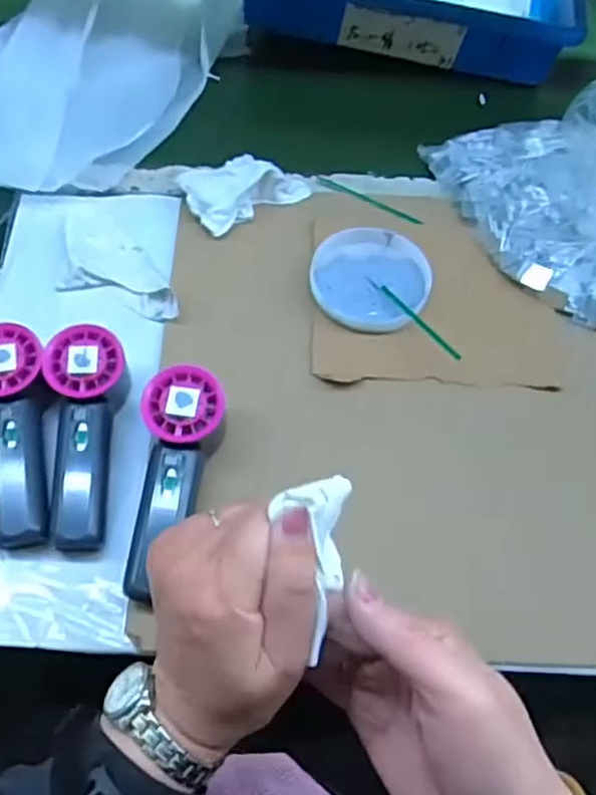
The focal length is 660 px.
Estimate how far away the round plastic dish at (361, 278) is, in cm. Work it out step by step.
Endpoints: (309, 280), (433, 280)
Real size ≈ 10.6 cm
Size in the image = 433 - 309 = 124 px
Depth = focal length · real size / size in the image = 660 · 10.6 / 124 = 56.4 cm
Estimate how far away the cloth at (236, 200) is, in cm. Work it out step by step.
Endpoints: (200, 225), (306, 178)
Real size ≈ 10.6 cm
Size in the image = √((306 - 200)² + (225 - 178)²) = 116 px
Depth = focal length · real size / size in the image = 660 · 10.6 / 116 = 60.3 cm
